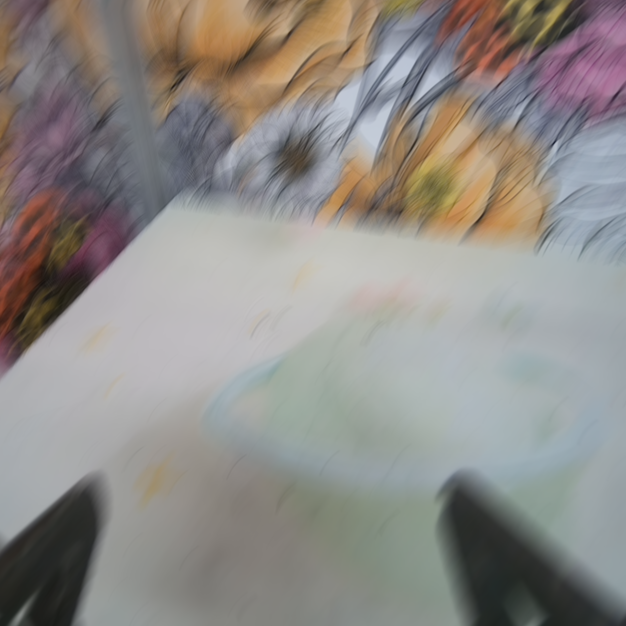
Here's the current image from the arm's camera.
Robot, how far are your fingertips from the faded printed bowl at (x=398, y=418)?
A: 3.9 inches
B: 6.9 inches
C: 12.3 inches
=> B: 6.9 inches
